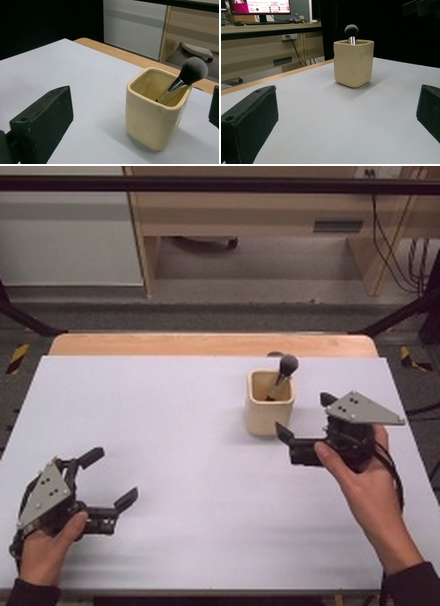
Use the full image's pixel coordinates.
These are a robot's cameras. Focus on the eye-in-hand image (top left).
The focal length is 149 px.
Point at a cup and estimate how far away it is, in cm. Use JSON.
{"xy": [156, 109], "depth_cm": 19.2}
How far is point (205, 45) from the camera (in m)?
1.30
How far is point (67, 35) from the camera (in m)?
1.58
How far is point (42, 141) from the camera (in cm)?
5.9
